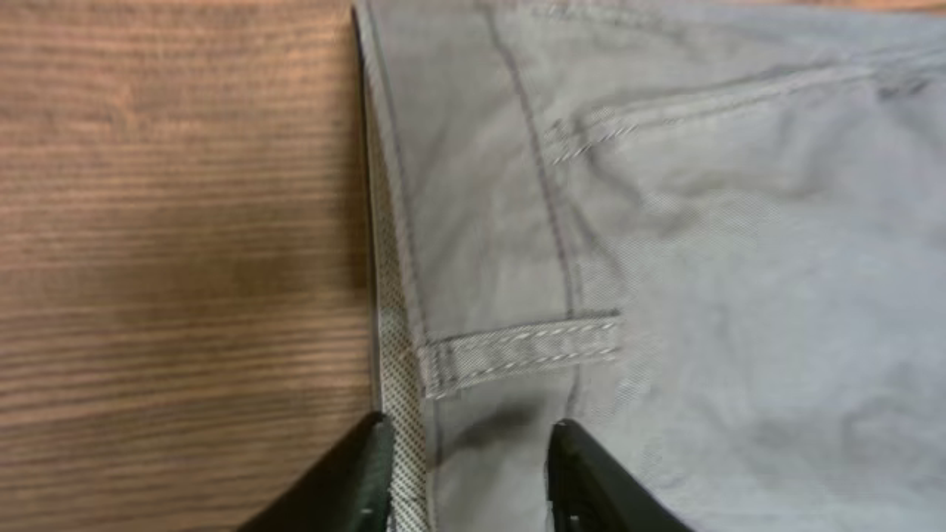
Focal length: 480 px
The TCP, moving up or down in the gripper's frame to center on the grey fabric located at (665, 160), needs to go 3.1 cm up.
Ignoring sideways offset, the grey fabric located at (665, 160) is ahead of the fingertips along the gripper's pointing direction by 10.1 cm.
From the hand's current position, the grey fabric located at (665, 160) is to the right.
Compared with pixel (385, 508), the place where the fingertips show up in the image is higher.
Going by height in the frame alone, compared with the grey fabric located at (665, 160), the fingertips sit lower.
